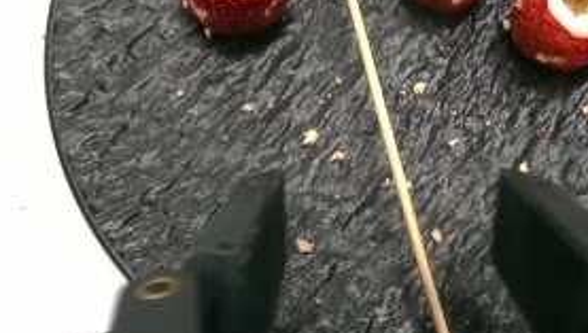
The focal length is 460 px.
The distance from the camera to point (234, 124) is 13.4cm.
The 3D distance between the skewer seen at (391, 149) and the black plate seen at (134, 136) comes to 7.0cm.
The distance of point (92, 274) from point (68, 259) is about 0.8cm.
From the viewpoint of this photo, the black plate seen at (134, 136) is 12.8cm away.
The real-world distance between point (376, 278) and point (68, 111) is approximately 9.1cm.
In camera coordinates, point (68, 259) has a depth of 13.8cm.
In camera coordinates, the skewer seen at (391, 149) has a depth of 12.9cm.
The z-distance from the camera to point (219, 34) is 14.3cm.
